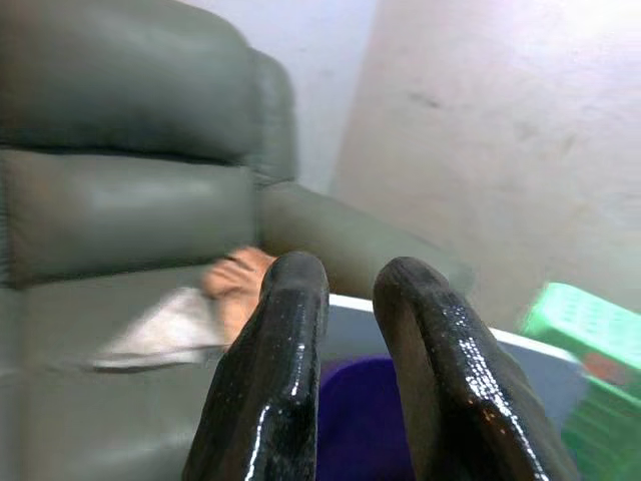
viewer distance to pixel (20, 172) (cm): 78.9
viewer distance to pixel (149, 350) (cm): 63.1
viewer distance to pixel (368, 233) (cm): 90.0
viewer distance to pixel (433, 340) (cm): 6.6
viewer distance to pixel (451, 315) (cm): 7.0
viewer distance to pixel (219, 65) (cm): 91.0
